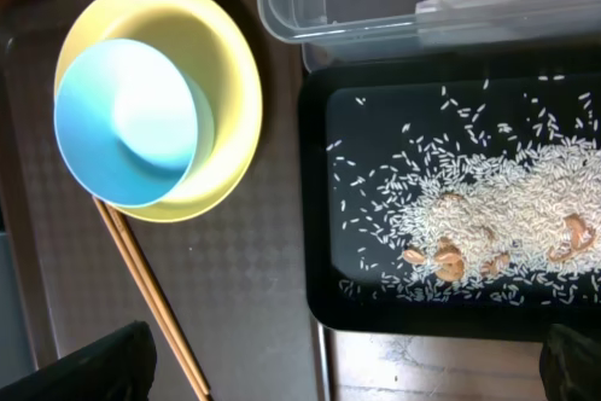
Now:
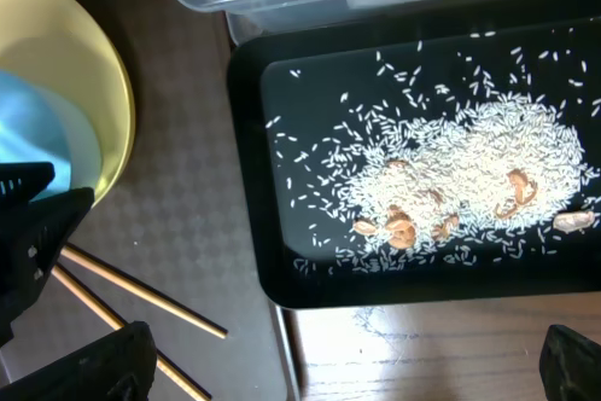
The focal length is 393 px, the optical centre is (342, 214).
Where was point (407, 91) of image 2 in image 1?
[469, 127]
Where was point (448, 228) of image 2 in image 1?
[497, 266]
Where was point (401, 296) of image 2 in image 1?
[443, 329]
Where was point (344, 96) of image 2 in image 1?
[406, 126]
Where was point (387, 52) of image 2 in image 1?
[453, 88]
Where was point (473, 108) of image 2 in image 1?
[535, 149]
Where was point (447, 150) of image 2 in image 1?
[504, 188]
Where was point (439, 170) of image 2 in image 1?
[495, 208]
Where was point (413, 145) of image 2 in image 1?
[470, 180]
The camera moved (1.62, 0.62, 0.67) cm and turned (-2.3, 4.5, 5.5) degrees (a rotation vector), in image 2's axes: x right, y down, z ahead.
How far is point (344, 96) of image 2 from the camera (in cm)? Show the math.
Same point in image 1: (406, 126)
Lens distortion: small
With the camera's turn undone = (406, 126) rotated by (2.3, -4.5, -5.5) degrees = (366, 106)
Shift in x = 366 − 344 = 22 px
Pixels from centre = 366 − 342 = 24 px
Depth = (focal length × move right − pixels from centre × move ahead) ÷ shift = (393 × 1.62 − 24 × 0.67) ÷ 22 = (636.66 − 16.08) ÷ 22 = 620.58 ÷ 22 = 28.2 cm
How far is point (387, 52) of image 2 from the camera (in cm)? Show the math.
Same point in image 1: (453, 88)
Lens distortion: small
With the camera's turn undone = (453, 88) rotated by (2.3, -4.5, -5.5) degrees = (409, 64)
Shift in x = 409 − 387 = 22 px
Pixels from centre = 409 − 342 = 67 px
Depth = (focal length × move right − pixels from centre × move ahead) ÷ shift = (393 × 1.62 − 67 × 0.67) ÷ 22 = (636.66 − 44.89) ÷ 22 = 591.77 ÷ 22 = 26.9 cm
